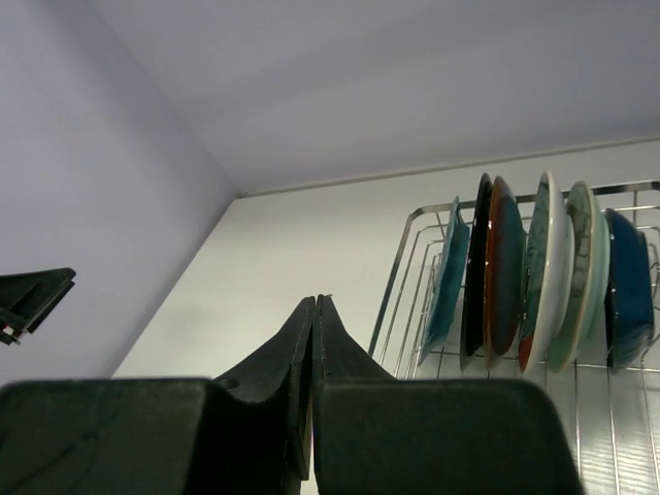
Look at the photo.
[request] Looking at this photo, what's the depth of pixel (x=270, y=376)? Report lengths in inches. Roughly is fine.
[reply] Close to 3in.
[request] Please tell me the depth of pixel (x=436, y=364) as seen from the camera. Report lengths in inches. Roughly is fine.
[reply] Maybe 21in.
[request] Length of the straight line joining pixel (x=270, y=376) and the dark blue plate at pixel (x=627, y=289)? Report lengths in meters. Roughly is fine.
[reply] Somewhere around 0.37m.
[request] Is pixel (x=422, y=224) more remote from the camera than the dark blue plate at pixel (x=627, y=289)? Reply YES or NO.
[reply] YES
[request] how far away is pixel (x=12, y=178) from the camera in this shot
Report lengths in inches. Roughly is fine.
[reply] The camera is 28in from pixel (x=12, y=178).
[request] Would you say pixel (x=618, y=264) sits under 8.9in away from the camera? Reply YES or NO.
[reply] NO
